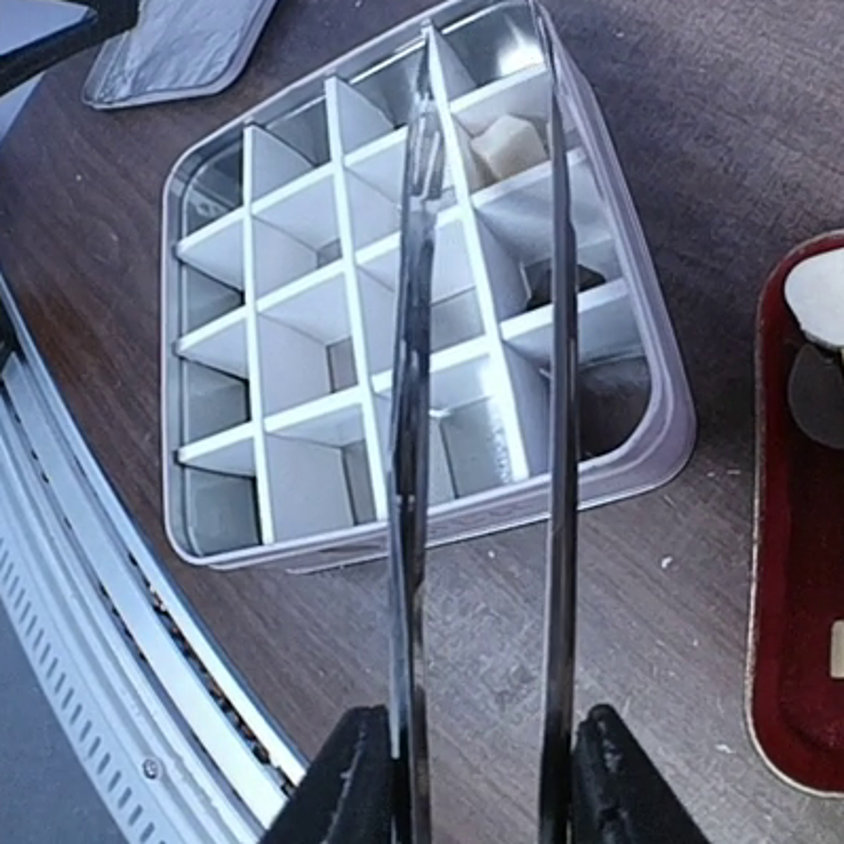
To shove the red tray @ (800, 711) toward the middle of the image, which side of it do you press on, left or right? Right.
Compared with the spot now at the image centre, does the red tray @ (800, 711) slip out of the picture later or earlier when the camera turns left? Earlier.
